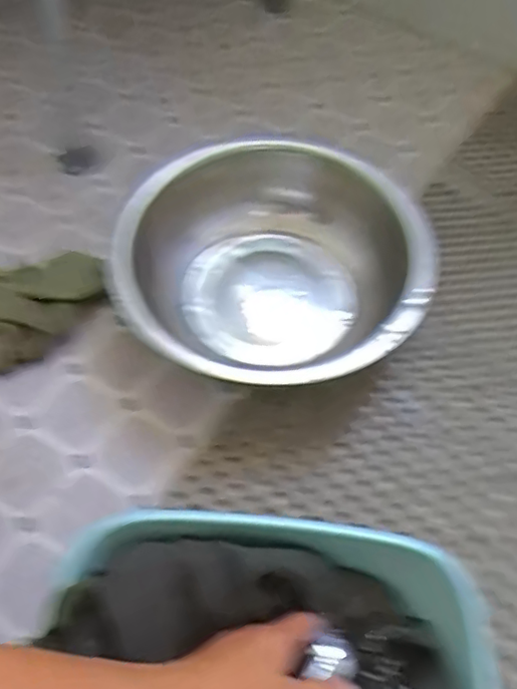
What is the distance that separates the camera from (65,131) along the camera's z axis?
0.86 meters

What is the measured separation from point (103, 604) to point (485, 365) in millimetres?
482

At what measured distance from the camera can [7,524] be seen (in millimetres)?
586

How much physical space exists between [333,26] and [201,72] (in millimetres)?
268

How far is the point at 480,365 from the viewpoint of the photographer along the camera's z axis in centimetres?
69.4

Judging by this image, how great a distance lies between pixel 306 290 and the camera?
2.418 ft

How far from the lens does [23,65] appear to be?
3.092 feet

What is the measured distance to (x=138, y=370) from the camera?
26.72 inches

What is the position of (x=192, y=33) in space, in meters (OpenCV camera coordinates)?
(-0.104, -0.492, 0.972)

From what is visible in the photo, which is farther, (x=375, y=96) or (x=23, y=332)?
(x=375, y=96)

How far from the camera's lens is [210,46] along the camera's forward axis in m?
0.99

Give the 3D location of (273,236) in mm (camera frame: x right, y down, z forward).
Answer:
(19, -133, 750)

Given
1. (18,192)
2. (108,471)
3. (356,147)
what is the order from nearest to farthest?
(108,471) → (18,192) → (356,147)

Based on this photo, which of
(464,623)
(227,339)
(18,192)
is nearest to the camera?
(464,623)

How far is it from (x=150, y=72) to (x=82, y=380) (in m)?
0.58

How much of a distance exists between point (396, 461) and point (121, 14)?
33.08 inches

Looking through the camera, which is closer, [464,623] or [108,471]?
[464,623]

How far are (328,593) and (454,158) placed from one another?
655 mm

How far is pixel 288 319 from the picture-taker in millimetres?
719

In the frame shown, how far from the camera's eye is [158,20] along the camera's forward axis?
1.06 metres

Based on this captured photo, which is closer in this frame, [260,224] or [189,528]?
[189,528]

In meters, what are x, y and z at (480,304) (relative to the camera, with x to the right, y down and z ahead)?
(0.270, -0.049, 0.737)

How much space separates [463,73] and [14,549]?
3.171ft
